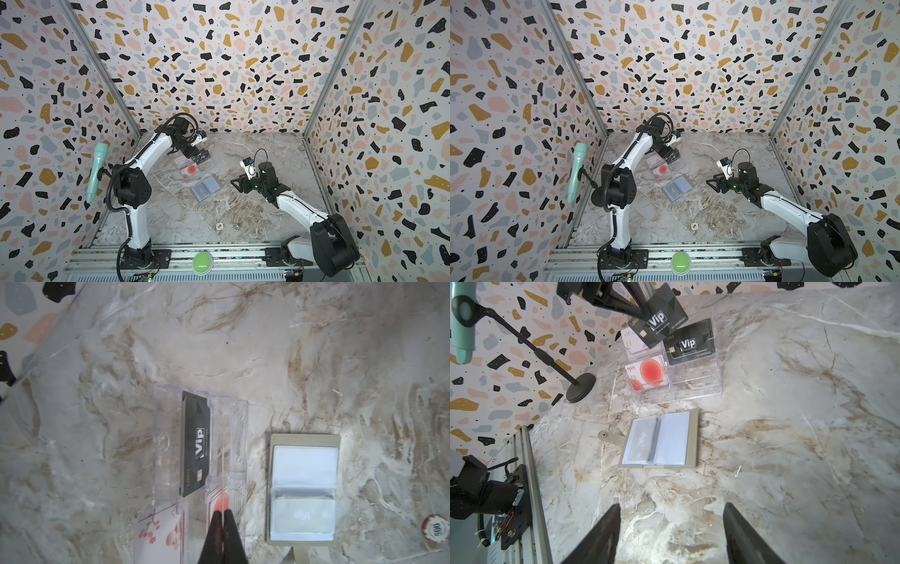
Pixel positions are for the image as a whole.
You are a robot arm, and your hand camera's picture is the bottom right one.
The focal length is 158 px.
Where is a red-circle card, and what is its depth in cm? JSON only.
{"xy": [648, 373], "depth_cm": 33.6}
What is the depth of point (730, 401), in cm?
28.2
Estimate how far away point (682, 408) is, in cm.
32.3
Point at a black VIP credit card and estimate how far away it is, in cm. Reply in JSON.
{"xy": [661, 318], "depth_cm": 23.3}
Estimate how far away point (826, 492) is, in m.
0.176
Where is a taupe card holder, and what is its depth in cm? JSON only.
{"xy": [693, 438], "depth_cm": 26.4}
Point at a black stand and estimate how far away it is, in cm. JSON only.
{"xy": [580, 389], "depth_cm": 50.9}
